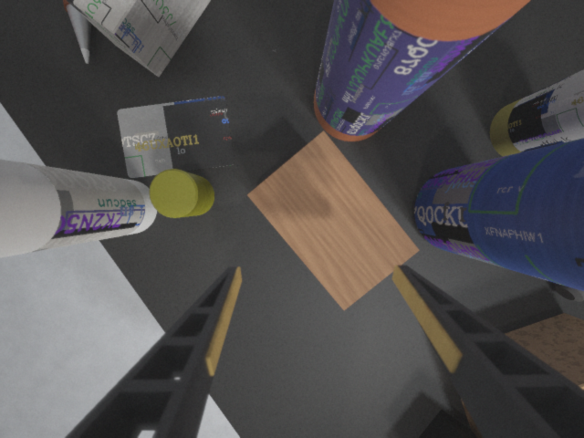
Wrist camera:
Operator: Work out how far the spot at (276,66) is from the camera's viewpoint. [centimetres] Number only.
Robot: 17.6
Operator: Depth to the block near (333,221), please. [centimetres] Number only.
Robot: 13.2
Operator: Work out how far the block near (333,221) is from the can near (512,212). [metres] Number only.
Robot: 0.080
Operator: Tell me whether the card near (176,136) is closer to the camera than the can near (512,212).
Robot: nope
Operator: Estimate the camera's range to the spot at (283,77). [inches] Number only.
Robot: 6.9
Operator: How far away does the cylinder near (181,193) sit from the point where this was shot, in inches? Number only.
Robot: 5.8
